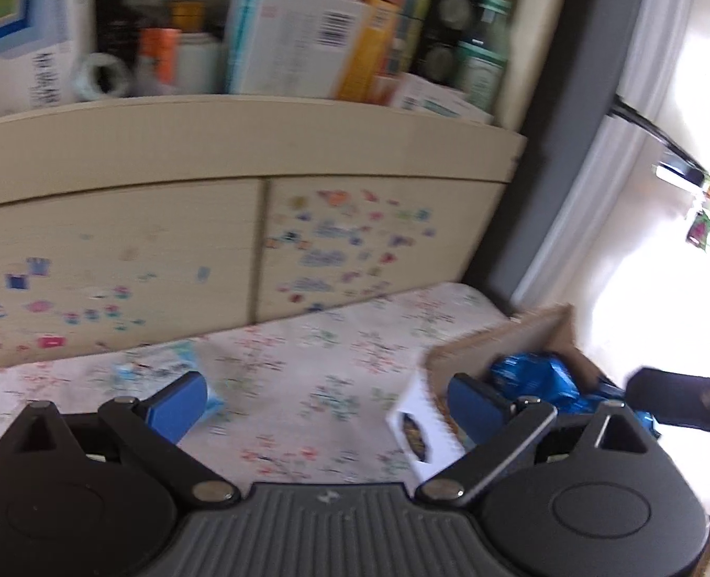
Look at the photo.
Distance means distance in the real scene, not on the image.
point (300, 18)–point (350, 459) distance: 30.8 cm.
which farther point (377, 290) vs point (350, 459): Point (377, 290).
point (483, 314) camera depth: 45.5 cm.
farther object (point (156, 101) | point (601, 288)): Point (601, 288).
farther target (point (300, 18), point (154, 246)): Point (154, 246).
